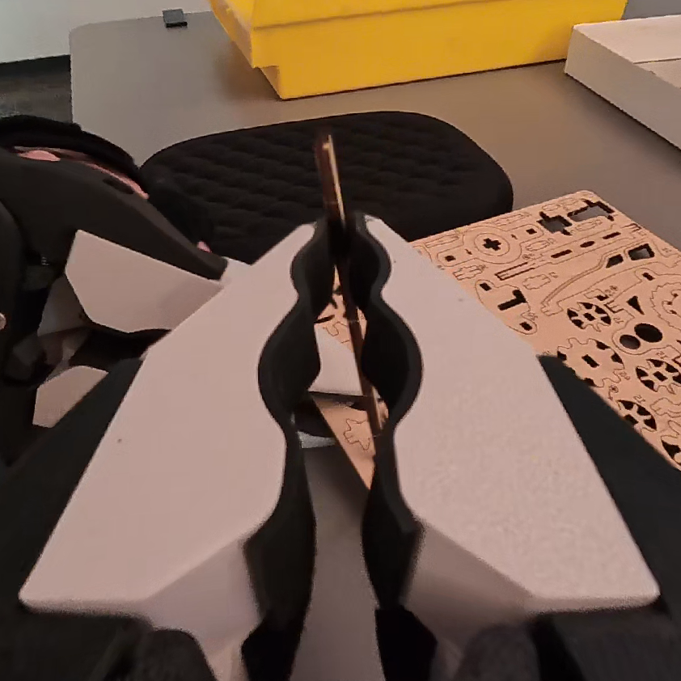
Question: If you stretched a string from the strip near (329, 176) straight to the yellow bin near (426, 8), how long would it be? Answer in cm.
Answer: 34.3cm

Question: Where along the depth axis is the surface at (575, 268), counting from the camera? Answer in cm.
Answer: 27.5cm

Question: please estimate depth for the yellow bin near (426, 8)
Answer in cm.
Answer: 41.3cm

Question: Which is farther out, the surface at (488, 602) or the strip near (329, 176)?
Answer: The strip near (329, 176)

